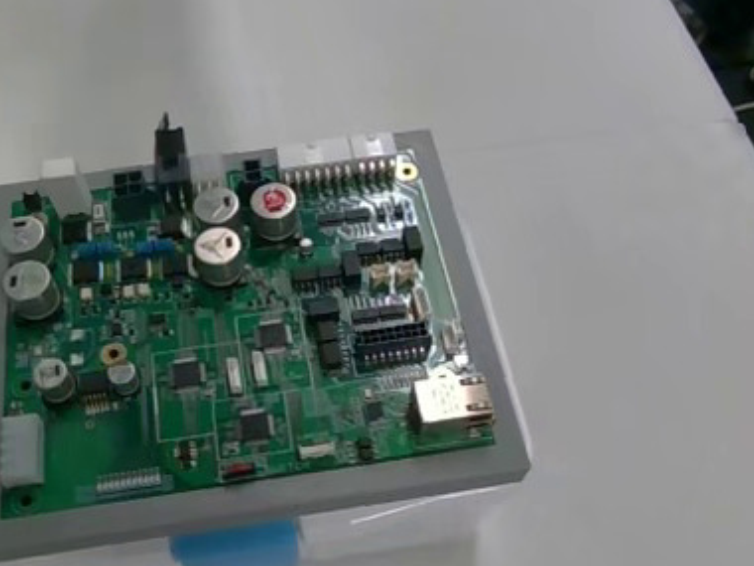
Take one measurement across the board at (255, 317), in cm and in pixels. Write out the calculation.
True size ≈ 17.0 cm
Opposite edges: (6, 353), (454, 290)
Apparent size = sqrt((454 - 6)^2 + (353 - 290)^2) = 452 px
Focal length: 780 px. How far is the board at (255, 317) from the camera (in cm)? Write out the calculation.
Depth = focal length * true size / apparent size = 780 * 17.0 / 452 = 29.3 cm
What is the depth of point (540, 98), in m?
0.555
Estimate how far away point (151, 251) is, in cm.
30.9
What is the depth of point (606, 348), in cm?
45.3
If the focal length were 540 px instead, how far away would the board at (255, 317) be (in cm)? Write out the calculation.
Depth = focal length * true size / apparent size = 540 * 17.0 / 452 = 20.3 cm
